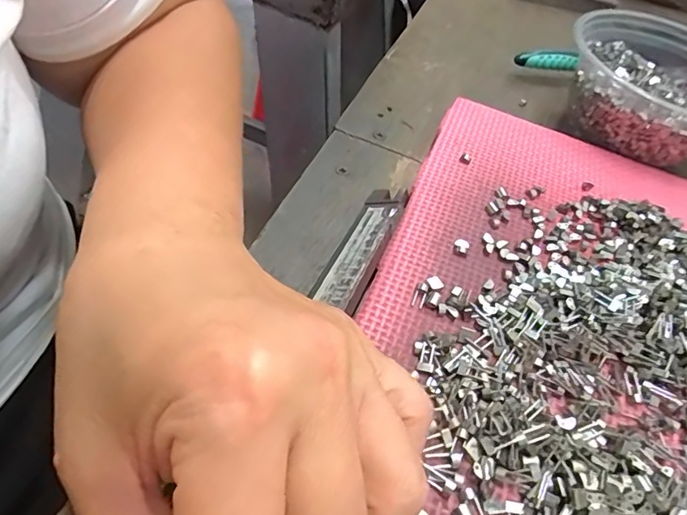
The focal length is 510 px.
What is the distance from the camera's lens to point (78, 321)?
5.00 inches

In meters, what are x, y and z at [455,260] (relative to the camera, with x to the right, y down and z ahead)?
(0.053, 0.001, 0.243)

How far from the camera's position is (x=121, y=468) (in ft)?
0.386

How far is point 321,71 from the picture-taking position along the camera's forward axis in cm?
65.8

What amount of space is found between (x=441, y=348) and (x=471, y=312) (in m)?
0.026

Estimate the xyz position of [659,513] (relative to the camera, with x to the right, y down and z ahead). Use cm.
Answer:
(10.8, 8.8, 17.4)

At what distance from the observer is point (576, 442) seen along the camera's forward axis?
18.8 cm

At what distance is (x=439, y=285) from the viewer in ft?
0.741

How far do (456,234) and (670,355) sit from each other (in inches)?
4.14

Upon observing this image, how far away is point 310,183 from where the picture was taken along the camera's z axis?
0.280 meters

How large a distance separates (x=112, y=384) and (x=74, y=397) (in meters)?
0.015

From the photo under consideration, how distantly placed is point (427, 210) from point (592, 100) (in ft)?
0.509

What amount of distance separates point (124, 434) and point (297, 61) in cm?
62.3

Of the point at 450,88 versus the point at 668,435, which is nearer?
the point at 668,435

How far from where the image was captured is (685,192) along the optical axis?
0.326m

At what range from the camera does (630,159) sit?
331mm

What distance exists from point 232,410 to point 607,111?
31.5 cm

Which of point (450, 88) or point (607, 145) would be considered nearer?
point (607, 145)

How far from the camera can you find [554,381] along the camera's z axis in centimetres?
20.6

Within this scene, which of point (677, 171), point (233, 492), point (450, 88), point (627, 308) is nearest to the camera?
point (233, 492)

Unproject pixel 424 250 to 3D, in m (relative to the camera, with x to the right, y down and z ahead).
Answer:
(0.039, -0.003, 0.244)

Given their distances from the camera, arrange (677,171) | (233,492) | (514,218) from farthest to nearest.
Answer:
(677,171)
(514,218)
(233,492)

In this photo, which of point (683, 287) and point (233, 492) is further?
point (683, 287)
